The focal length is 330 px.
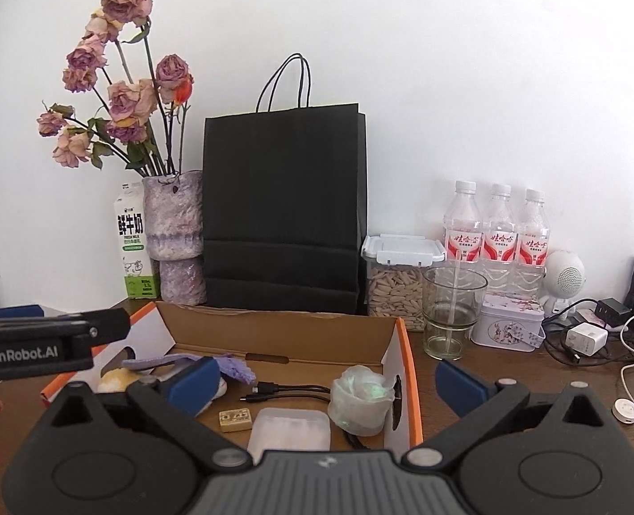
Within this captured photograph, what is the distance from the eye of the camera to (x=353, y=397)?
0.262 metres

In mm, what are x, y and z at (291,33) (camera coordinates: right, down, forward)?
(-49, -406, 499)

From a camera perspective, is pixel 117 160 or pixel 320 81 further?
pixel 117 160

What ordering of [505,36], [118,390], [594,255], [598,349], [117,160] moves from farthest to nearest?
1. [117,160]
2. [594,255]
3. [505,36]
4. [598,349]
5. [118,390]

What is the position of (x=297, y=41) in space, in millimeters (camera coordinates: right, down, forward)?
(-38, -387, 502)

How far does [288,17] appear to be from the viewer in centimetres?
49.1

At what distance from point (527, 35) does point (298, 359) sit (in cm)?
65.5

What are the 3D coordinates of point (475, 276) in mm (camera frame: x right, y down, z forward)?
(216, 24, 417)

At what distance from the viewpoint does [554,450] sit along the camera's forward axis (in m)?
0.045

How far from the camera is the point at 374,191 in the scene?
54.5cm

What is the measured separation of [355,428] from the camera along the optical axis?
260mm

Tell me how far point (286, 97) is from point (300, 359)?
42.6 cm

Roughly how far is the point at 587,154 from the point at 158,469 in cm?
67.2

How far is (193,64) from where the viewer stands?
555mm

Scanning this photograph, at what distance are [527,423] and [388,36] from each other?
58.2 cm

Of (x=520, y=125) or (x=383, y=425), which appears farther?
(x=520, y=125)

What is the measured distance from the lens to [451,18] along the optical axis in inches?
16.79

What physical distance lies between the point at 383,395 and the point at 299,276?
0.866 feet

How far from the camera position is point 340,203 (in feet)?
1.454

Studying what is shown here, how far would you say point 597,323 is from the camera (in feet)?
1.404

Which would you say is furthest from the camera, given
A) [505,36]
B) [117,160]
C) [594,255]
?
[117,160]

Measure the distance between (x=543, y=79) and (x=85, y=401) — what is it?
66.6cm

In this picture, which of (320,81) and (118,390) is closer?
(118,390)
